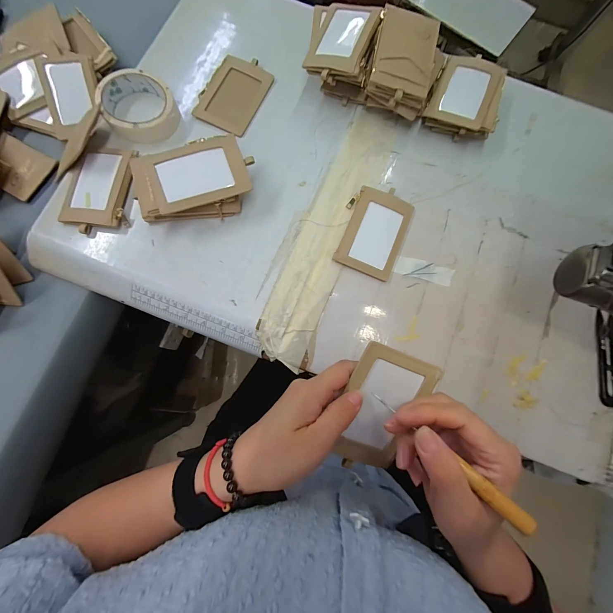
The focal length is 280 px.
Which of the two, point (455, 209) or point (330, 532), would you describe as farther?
point (455, 209)

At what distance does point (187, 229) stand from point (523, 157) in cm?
47.2

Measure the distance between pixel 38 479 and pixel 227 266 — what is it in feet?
1.31

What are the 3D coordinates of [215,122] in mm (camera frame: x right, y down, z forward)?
(-124, -252, 384)

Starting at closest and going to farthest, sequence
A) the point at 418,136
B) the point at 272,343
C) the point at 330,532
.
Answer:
1. the point at 330,532
2. the point at 272,343
3. the point at 418,136

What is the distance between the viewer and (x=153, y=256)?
1.142ft

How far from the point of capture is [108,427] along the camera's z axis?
0.62 meters

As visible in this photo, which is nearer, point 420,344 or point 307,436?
point 307,436

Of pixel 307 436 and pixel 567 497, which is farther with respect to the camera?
pixel 567 497

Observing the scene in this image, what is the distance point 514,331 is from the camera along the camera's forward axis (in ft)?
1.13

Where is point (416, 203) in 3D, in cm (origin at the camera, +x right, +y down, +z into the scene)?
(14.6, -13.5, 37.0)

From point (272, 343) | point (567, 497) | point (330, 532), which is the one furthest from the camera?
point (567, 497)

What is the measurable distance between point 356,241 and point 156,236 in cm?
25.1

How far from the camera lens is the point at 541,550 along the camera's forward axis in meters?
1.08

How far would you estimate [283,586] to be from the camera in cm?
17.5

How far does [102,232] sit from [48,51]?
29.2cm

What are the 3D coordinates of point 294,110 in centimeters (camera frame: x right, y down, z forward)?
(-1.7, -27.8, 39.9)

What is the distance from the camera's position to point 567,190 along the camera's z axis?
1.303 ft

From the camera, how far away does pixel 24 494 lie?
0.37 metres

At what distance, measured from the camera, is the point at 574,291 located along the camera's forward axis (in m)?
0.23

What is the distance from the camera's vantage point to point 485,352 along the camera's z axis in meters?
0.34

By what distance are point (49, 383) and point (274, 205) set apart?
14.71 inches

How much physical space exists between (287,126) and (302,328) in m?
0.28
